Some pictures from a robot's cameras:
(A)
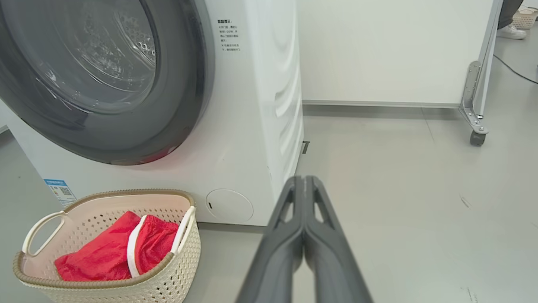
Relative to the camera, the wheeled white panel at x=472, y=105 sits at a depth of 0.938 m.
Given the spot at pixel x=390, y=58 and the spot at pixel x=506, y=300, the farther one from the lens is the spot at pixel x=390, y=58.
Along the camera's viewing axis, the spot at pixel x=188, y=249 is 0.531 m out.
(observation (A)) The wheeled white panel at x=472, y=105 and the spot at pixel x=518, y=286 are 0.662 m apart.
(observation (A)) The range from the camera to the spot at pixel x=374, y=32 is 0.915 m.
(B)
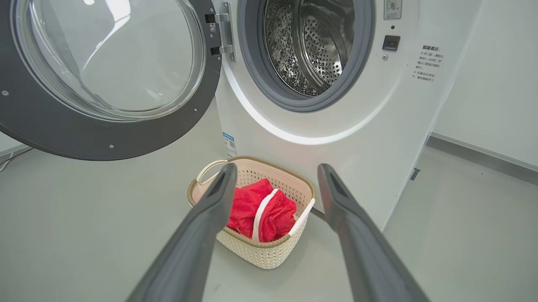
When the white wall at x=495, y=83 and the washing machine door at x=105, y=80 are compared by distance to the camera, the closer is the washing machine door.
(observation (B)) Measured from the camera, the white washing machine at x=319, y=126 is 0.458 m away.
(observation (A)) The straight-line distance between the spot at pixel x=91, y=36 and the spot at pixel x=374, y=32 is 0.753 m.
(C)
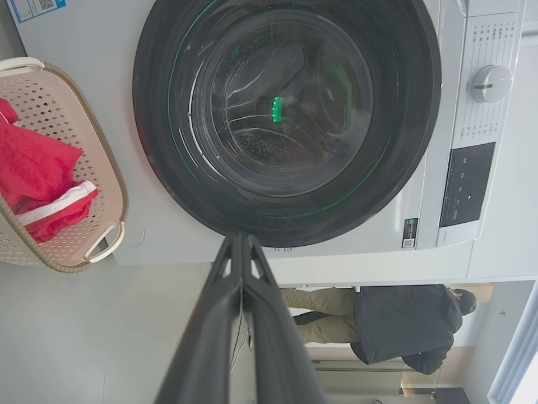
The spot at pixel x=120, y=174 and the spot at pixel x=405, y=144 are 0.481 m apart.
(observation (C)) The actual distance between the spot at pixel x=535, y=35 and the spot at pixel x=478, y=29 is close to 0.209 m.
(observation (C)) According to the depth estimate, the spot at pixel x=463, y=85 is 0.436 m from the camera.
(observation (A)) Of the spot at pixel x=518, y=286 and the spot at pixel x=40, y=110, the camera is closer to the spot at pixel x=518, y=286.
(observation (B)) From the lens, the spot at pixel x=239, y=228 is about 0.483 m away.
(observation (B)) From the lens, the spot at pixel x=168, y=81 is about 0.448 m away.
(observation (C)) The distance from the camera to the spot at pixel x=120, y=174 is 0.477 m.
